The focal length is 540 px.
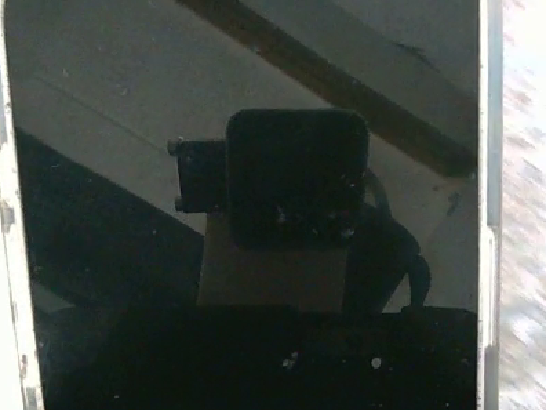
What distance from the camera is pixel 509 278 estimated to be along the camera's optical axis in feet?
0.312

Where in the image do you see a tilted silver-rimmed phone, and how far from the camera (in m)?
(250, 268), 0.082 m

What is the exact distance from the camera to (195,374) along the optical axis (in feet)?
0.270

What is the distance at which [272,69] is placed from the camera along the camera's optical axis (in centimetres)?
8.3

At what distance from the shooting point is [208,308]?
0.270ft

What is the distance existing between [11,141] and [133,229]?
0.023m

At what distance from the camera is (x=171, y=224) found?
8.2 cm

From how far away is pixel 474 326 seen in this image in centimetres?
8.6

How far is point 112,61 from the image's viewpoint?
82 millimetres

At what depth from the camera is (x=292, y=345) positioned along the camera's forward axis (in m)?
0.083

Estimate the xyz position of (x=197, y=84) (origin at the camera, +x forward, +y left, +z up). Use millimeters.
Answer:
(82, 11, 18)

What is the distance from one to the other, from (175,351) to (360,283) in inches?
1.21

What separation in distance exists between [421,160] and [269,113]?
0.024 metres

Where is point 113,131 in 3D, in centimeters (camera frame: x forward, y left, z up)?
(8.2, 2.4, 1.1)

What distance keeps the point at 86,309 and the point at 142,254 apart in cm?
1.3
